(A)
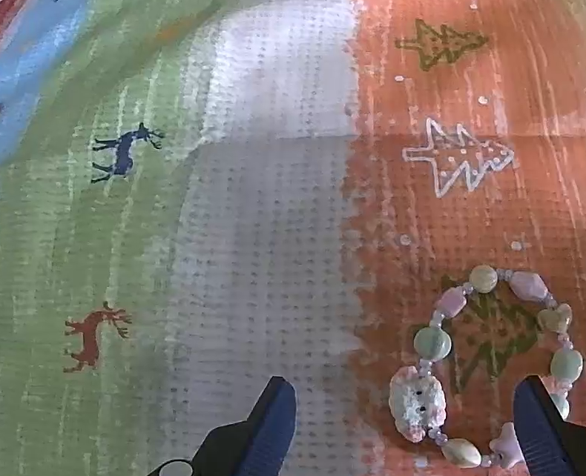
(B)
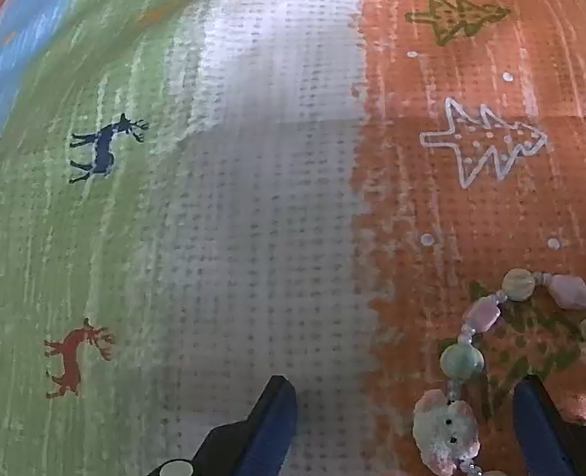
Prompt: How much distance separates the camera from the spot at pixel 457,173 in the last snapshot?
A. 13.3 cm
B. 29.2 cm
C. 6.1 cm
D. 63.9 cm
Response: A. 13.3 cm

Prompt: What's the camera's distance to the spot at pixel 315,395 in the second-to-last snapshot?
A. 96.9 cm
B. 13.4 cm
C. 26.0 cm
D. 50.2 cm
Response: B. 13.4 cm

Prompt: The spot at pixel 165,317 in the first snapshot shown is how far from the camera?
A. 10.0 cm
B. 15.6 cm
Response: B. 15.6 cm

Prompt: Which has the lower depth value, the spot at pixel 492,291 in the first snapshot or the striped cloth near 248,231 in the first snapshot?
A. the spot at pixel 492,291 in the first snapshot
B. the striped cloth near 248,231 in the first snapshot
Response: A. the spot at pixel 492,291 in the first snapshot

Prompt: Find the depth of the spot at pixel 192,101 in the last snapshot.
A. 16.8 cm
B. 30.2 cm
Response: A. 16.8 cm

